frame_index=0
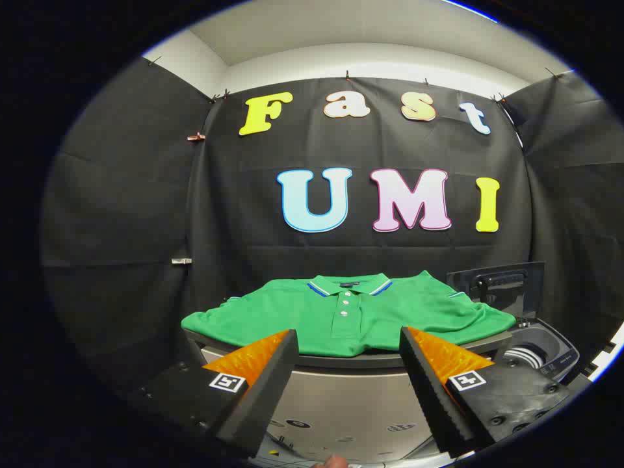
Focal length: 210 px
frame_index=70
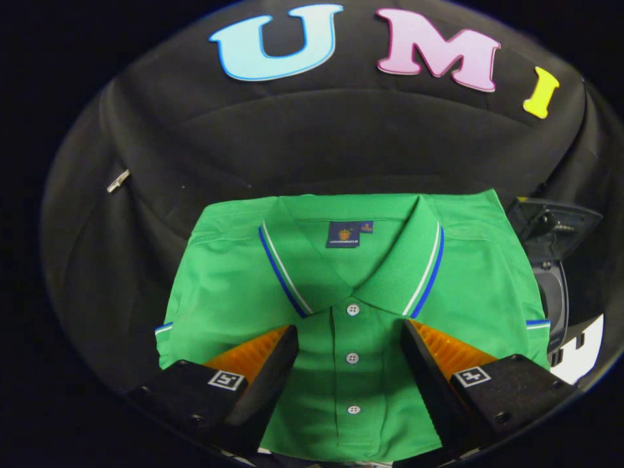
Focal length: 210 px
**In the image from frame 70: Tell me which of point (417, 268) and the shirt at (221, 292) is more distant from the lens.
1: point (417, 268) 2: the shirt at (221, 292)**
2

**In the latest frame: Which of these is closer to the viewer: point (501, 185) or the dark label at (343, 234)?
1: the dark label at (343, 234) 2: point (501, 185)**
1

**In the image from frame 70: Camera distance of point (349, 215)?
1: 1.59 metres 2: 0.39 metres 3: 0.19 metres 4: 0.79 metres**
3

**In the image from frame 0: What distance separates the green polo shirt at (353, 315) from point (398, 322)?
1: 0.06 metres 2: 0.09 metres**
1

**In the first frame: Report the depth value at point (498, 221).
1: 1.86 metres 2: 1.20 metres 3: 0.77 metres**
3

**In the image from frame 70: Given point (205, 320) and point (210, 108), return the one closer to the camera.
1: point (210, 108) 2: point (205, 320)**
2

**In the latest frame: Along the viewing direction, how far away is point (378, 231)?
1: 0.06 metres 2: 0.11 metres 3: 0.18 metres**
3

